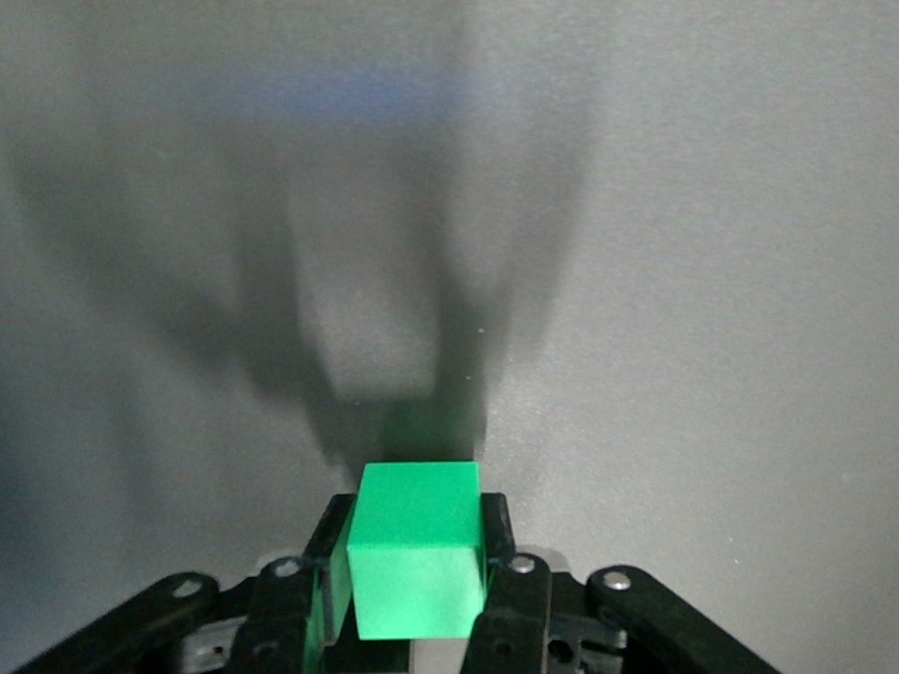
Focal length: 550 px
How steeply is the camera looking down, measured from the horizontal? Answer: Approximately 64°.
